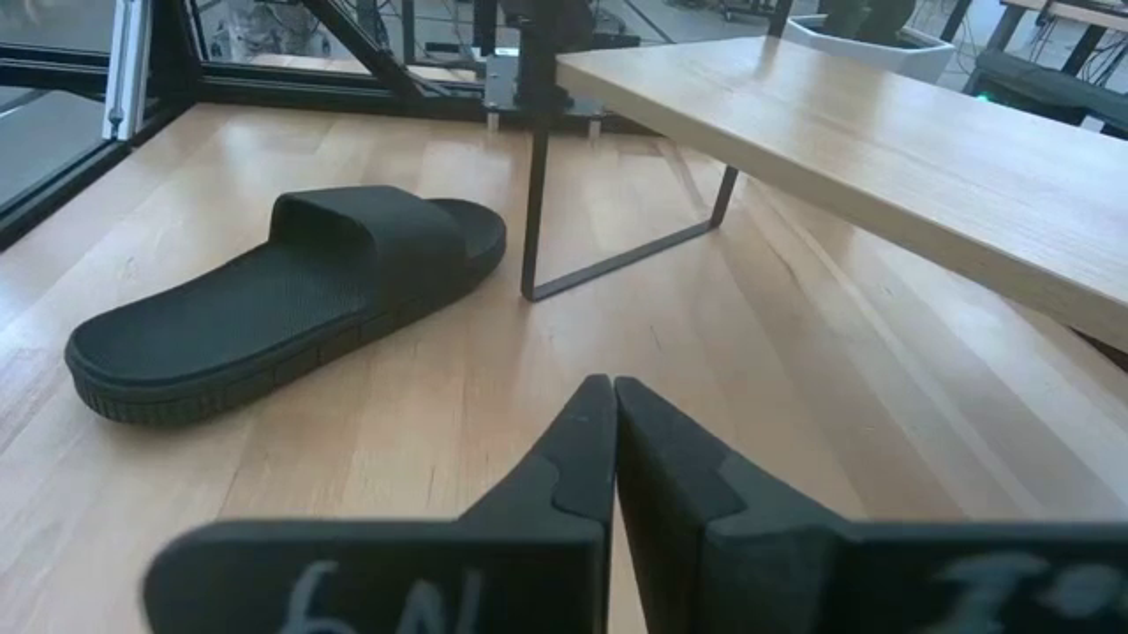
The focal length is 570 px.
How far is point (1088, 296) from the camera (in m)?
0.15
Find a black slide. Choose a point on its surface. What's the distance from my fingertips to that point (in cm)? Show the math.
Where the fingertips would meet: pixel (618, 414), depth ≈ 10.9 cm
Black slide: pixel (374, 254), depth ≈ 29.4 cm
Ahead = object depth − fingertip depth = 29.4 − 10.9 = 18.5 cm
Right of the fingertips ≈ -10.8 cm
Down from the fingertips ≈ -5.0 cm
Total distance = √(ahead² + right² + down²) = √(18.5² + (-10.8)² + (-5.0)²) = 22.0 cm
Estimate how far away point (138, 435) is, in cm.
25.0
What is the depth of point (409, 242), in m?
0.31
